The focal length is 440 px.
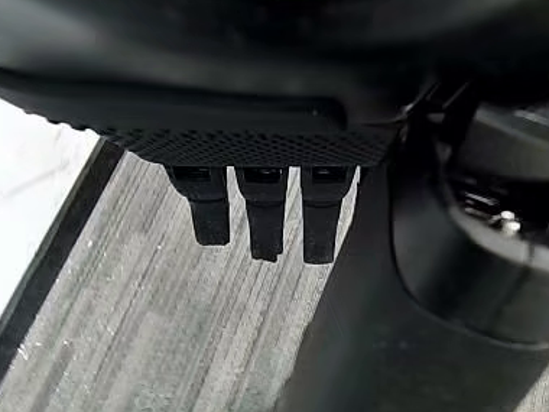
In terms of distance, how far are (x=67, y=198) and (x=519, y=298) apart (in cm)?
62.1

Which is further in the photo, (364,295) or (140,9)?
(364,295)

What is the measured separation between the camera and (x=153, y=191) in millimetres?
628

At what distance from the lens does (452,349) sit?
0.216 feet

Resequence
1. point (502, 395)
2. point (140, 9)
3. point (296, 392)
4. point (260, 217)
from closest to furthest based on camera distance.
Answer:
point (140, 9)
point (502, 395)
point (296, 392)
point (260, 217)

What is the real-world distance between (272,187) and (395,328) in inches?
2.97

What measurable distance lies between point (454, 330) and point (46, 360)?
594mm

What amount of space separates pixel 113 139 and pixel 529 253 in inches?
2.54

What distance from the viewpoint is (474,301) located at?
6.0cm

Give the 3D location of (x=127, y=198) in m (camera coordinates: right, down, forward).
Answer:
(-0.201, -0.009, 0.621)

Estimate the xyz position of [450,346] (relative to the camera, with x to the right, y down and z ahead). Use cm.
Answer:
(2.7, 2.2, 6.6)

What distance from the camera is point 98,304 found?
572 millimetres

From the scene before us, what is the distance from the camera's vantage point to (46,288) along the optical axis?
57.0 centimetres

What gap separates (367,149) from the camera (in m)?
0.074

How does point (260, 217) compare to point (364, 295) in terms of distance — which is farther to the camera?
point (260, 217)

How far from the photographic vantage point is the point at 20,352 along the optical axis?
1.784ft

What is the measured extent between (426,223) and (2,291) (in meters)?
0.623

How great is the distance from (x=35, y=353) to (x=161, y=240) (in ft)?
0.660

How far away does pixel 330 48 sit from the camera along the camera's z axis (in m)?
0.051

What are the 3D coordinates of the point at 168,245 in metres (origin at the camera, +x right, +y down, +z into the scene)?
(-0.144, 0.054, 0.606)

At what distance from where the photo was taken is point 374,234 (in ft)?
0.231

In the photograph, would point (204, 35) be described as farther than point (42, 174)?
No

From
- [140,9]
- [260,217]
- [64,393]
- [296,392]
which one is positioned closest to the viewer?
[140,9]
